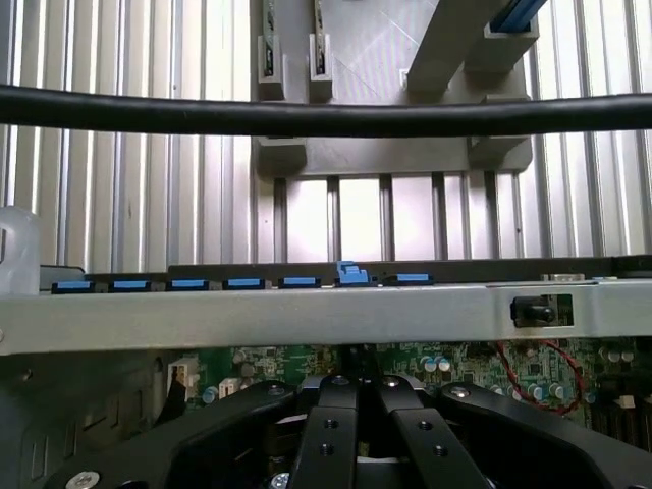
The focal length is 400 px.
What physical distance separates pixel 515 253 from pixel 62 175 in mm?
341

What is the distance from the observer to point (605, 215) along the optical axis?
303 millimetres

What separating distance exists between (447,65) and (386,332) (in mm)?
223

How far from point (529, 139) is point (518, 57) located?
0.059 metres

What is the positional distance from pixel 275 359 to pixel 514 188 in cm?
21.7

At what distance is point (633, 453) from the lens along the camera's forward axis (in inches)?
2.99

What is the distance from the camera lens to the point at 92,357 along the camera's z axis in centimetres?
17.7

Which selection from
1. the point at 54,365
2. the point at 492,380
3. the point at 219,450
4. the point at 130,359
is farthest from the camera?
the point at 492,380

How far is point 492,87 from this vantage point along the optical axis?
30.4 cm

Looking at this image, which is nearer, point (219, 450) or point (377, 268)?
point (219, 450)

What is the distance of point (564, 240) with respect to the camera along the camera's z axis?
0.300m

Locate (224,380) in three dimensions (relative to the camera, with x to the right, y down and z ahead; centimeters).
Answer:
(-6.6, 8.6, 26.2)

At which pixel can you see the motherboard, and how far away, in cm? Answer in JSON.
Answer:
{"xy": [449, 364], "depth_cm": 26.2}

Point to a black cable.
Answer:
(306, 117)

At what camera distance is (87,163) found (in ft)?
0.968

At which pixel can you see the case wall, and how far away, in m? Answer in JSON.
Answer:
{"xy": [306, 310], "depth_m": 0.120}

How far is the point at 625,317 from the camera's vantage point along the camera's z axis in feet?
0.402

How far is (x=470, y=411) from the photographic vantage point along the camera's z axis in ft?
0.328

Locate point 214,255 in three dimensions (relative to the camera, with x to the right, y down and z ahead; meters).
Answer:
(-0.080, 0.004, 0.290)

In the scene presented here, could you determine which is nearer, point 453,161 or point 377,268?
point 377,268
